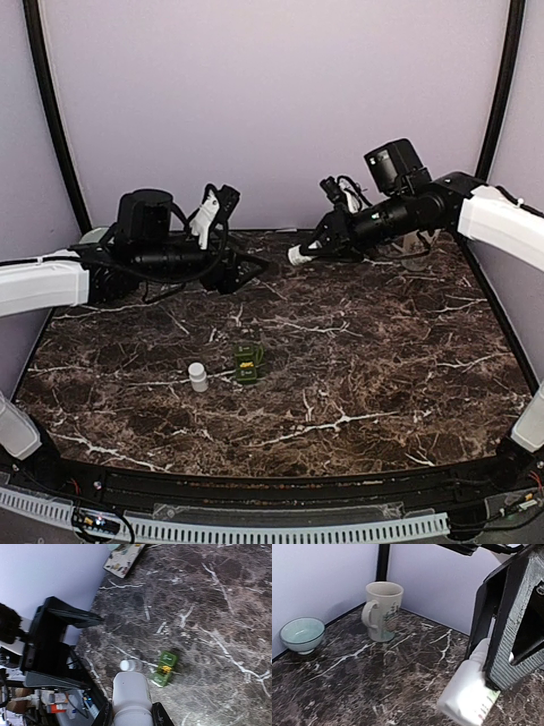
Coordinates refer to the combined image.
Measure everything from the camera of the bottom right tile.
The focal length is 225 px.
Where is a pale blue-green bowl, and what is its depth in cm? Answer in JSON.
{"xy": [302, 633], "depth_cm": 52.1}
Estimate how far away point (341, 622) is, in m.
0.636
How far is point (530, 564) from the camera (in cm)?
10.7
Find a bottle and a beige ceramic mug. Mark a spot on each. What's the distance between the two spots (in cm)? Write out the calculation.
Bottle: at (469, 700), depth ≈ 12.0 cm
Beige ceramic mug: at (383, 610), depth ≈ 51.5 cm
Offset in the image plane ≈ 18.1 cm
Depth offset = 51.5 − 12.0 = 39.5 cm
Total distance = √(offset in the image plane² + depth offset²) = √(18.1² + 39.5²) = 43.4 cm
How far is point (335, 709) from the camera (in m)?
0.413
